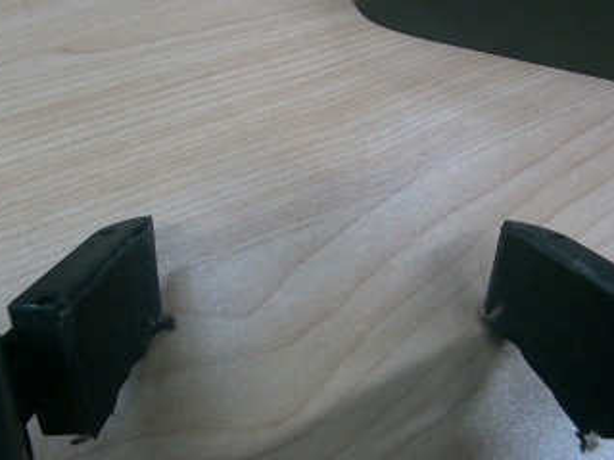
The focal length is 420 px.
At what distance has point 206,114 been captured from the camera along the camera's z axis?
0.423ft

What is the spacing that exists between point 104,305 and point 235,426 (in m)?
0.044

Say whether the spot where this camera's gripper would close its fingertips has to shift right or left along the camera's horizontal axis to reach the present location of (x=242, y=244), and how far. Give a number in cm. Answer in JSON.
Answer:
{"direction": "left", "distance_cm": 2.1}

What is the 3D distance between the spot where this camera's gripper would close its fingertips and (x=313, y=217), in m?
0.011

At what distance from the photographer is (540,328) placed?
76 millimetres

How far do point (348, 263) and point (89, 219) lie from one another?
71mm

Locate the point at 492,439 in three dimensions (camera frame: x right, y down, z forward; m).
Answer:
(0.041, 0.046, 0.093)

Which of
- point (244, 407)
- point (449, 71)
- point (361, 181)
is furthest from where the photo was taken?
point (449, 71)

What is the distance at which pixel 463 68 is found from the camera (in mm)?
144

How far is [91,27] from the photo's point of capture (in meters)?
0.144

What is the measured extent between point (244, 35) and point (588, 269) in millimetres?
127

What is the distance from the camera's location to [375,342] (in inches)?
3.98

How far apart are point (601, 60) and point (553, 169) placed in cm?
4.4

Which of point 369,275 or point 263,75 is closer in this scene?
point 369,275

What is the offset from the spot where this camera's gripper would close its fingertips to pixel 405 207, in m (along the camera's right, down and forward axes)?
(0.024, -0.014, 0.004)

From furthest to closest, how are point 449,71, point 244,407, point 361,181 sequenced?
point 449,71
point 361,181
point 244,407

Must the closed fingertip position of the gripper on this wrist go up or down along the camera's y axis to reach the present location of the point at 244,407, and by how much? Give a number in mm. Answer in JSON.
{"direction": "down", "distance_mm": 32}

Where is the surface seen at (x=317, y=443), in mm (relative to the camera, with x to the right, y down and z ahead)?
(2, 47, 91)

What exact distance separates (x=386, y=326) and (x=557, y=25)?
109 mm

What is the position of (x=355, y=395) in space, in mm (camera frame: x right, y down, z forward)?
(11, 38, 95)

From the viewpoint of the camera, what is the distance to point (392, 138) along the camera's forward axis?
12.8 centimetres

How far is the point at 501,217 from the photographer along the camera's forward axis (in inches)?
4.65

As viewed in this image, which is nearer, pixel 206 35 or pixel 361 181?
pixel 361 181

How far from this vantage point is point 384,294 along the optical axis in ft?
0.349

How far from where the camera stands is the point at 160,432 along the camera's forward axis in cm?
8.9

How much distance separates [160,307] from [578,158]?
12.8cm

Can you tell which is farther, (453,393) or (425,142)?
(425,142)
